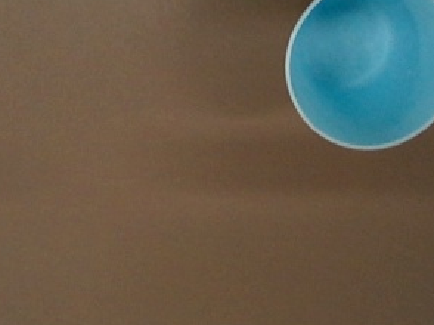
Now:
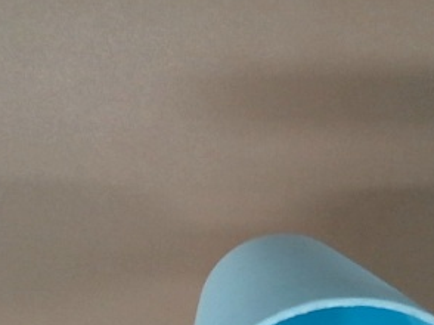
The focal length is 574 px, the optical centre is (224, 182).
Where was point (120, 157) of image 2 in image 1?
out of view
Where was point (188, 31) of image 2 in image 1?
out of view
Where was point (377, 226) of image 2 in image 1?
out of view
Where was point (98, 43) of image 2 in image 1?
out of view
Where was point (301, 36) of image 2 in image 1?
out of view
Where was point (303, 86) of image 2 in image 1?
out of view
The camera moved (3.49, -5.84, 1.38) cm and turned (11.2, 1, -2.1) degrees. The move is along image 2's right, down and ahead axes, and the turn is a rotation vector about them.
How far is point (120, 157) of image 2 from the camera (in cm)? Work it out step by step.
Same point in image 1: out of view, so can't triangulate
Depth ≈ 31.9 cm
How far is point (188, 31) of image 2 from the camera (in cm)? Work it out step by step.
Same point in image 1: out of view, so can't triangulate
Depth ≈ 30.7 cm
